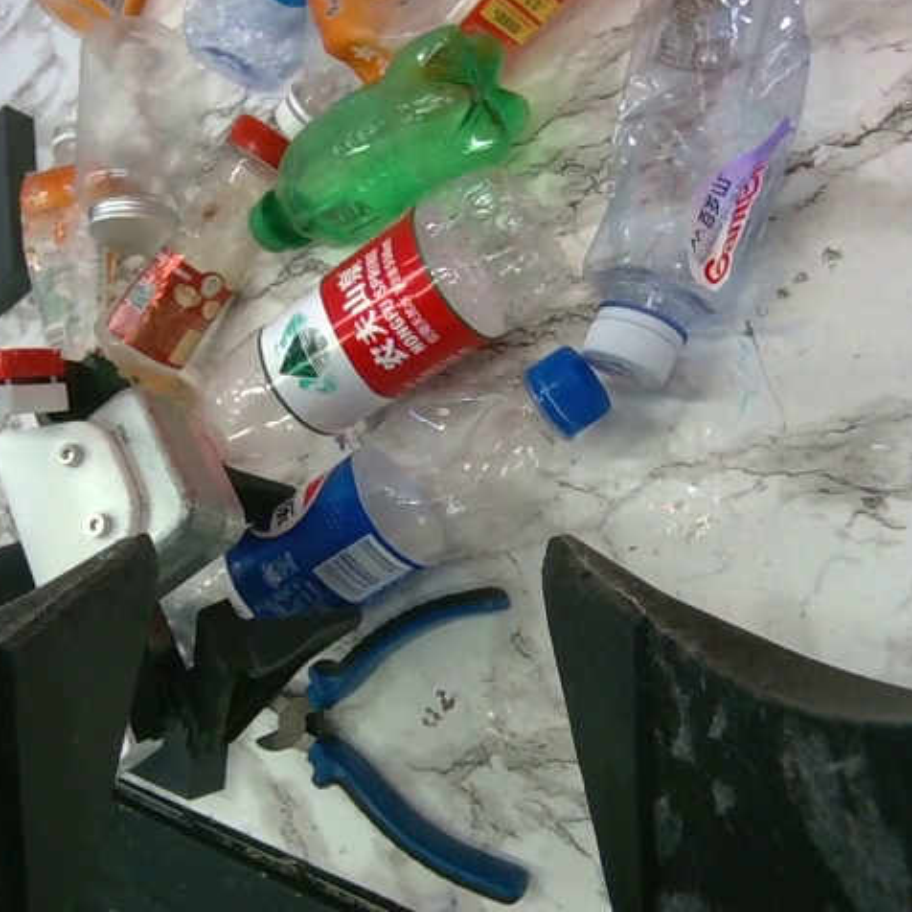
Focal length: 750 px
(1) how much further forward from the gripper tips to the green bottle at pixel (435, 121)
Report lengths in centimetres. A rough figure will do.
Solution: Around 21 centimetres forward.
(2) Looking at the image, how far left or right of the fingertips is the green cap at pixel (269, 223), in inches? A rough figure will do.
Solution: Maybe 2 inches left.
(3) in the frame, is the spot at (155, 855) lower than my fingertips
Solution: Yes.
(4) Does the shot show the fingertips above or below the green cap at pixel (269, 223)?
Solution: In the shot, the fingertips are below the green cap at pixel (269, 223).
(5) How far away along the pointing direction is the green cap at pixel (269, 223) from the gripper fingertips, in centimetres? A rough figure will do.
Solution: Estimated 27 centimetres.
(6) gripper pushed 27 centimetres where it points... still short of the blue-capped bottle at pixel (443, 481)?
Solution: no
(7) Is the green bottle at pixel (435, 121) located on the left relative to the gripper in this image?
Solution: no
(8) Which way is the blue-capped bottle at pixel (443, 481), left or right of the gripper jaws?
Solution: Right, that's it.
